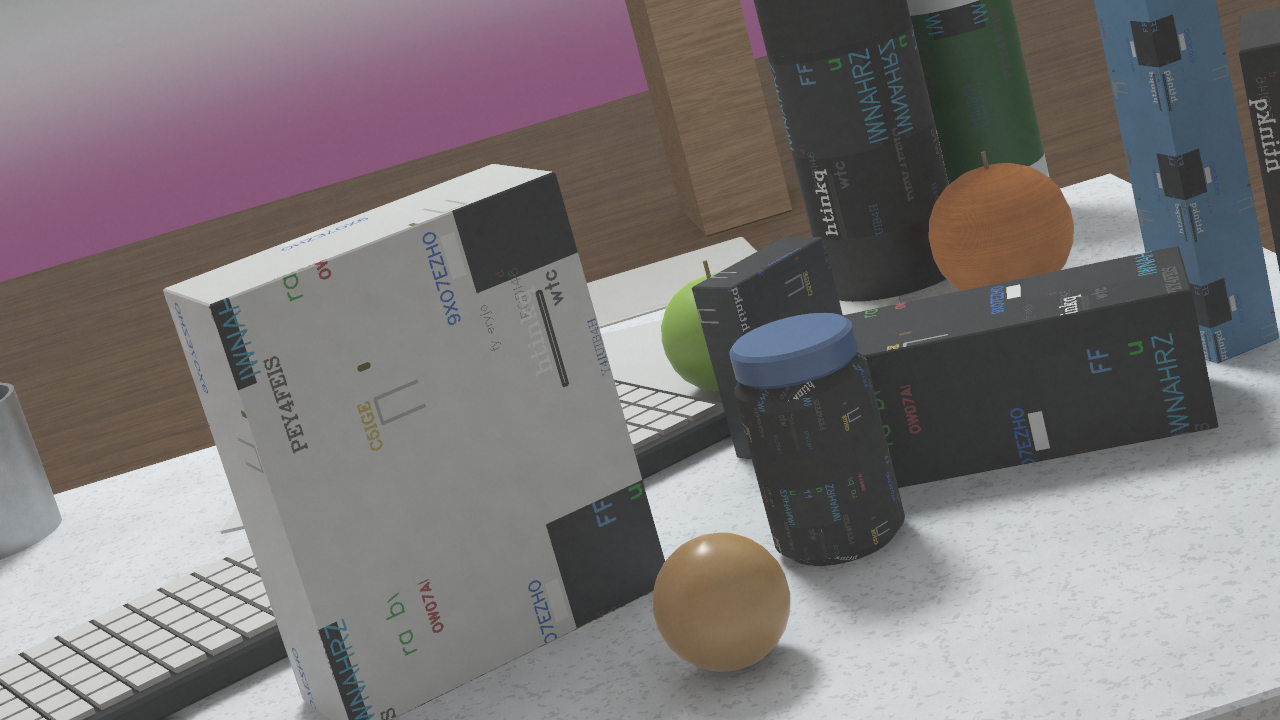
**Question:** Please determine whether the ball @ 721,602 is closer to the camera than the box @ 1038,367.
A. Yes B. No
**Answer:** A

**Question:** Please verify whether the lens is less than 70 in from the spot at 920,678.
A. No B. Yes
**Answer:** B

**Question:** I need the actual distance from the box @ 1038,367 to the ball @ 721,602, not the on-screen one.
A. 6.2 in B. 8.9 in
**Answer:** B

**Question:** For this image, determine the depth of the jar @ 816,439.
A. 22.0 in B. 38.1 in
**Answer:** B

**Question:** Figure out whether the spot at 255,636 or the spot at 1008,105 is nearer the camera.
A. the spot at 1008,105 B. the spot at 255,636
**Answer:** B

**Question:** What's the depth of the spot at 212,520 in this frame?
A. 11.7 in B. 50.5 in C. 5.7 in D. 24.4 in
**Answer:** B

